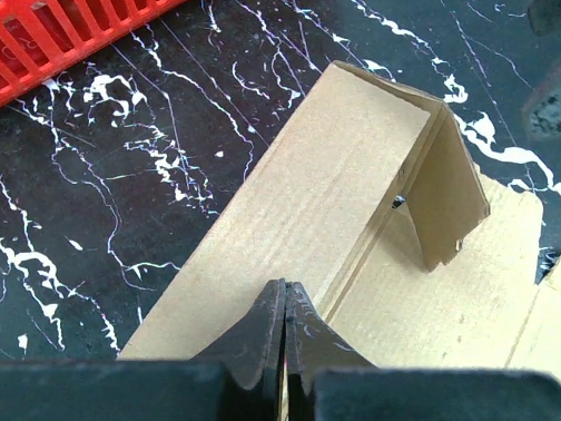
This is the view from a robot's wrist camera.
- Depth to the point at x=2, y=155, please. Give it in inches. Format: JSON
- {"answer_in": 11.2}
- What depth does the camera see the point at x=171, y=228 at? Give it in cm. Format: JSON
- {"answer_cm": 25.9}
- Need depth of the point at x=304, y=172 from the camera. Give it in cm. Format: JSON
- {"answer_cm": 16.9}
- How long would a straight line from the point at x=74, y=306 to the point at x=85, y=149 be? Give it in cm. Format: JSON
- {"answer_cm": 10.3}
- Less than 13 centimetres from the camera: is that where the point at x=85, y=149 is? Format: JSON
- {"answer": false}
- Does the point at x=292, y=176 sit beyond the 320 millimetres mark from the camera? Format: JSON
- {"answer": false}
